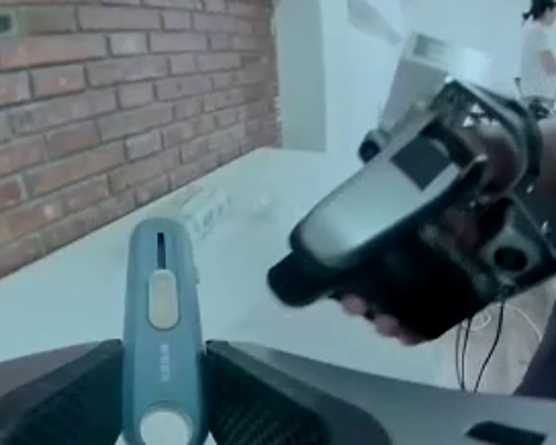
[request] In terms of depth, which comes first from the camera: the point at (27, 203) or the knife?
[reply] The knife
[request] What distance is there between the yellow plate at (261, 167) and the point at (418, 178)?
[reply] No yellow plate in this image
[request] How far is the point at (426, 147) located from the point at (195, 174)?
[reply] 0.778 meters
